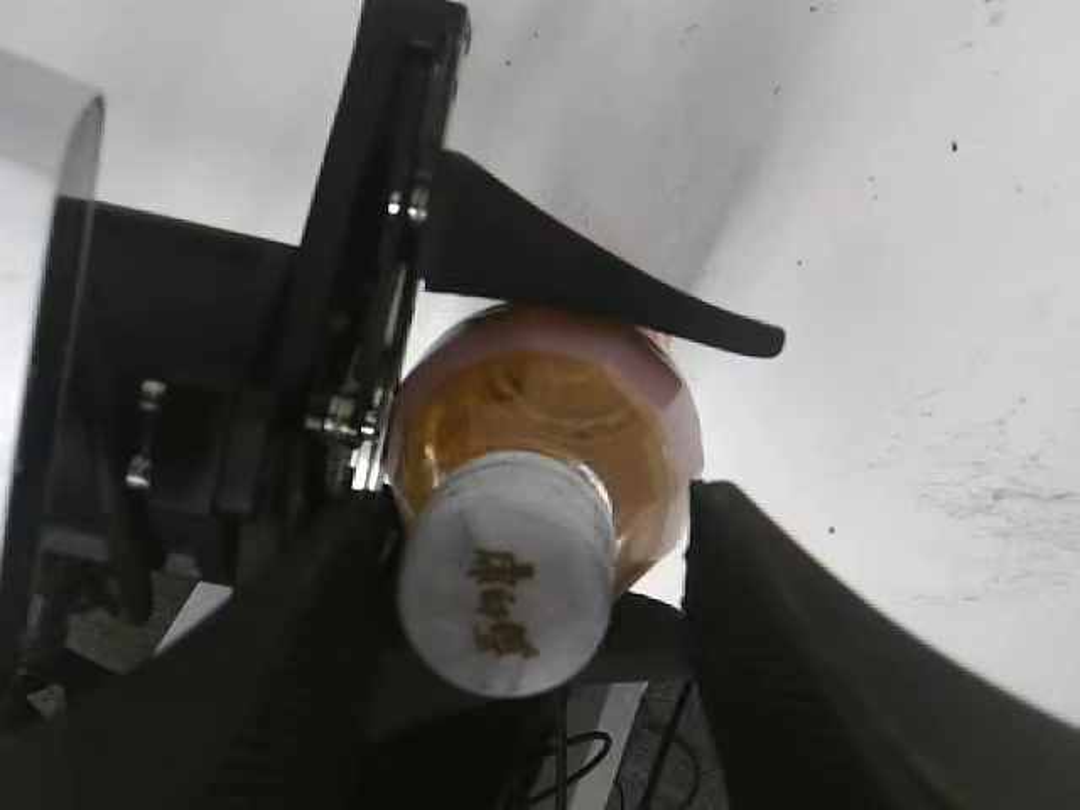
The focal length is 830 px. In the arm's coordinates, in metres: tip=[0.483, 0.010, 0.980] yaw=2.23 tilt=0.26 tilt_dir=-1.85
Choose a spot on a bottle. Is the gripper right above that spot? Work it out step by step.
Bottle: pixel (545, 434)
Spot straight below the gripper: (536, 548)
Error right in the image ≈ -0.001 m
Error up in the image ≈ 0.011 m
Image right, in the arm's axes = (cos(yaw), sin(yaw)) = (cos(2.23), sin(2.23)) = (-0.612, 0.790)
Image up, in the arm's axes = (-sin(yaw), cos(yaw)) = (-0.790, -0.612)
Move = error right · image right + error up · image up = -0.001 · (-0.612, 0.790) + 0.011 · (-0.790, -0.612) = (-0.008, -0.008) m
Goal = tip + move = (0.483, 0.010) + (-0.008, -0.008) = (0.475, 0.002) m
Distance to move = √((-0.008)² + (-0.008)²) = 0.011 m
Lined up (within 0.02 m)? 0.011 < 0.02, so yes
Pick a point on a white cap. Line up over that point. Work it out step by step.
White cap: pixel (508, 561)
Spot straight below the gripper: (536, 548)
Error right in the image ≈ -0.002 m
Error up in the image ≈ 0.004 m
Image right, in the arm's axes = (cos(yaw), sin(yaw)) = (cos(2.23), sin(2.23)) = (-0.612, 0.790)
Image up, in the arm's axes = (-sin(yaw), cos(yaw)) = (-0.790, -0.612)
Move = error right · image right + error up · image up = -0.002 · (-0.612, 0.790) + 0.004 · (-0.790, -0.612) = (-0.002, -0.004) m
Goal = tip + move = (0.483, 0.010) + (-0.002, -0.004) = (0.481, 0.006) m
Distance to move = √((-0.002)² + (-0.004)²) = 0.004 m
Already lined up (within 0.02 m)? 0.004 < 0.02, so yes
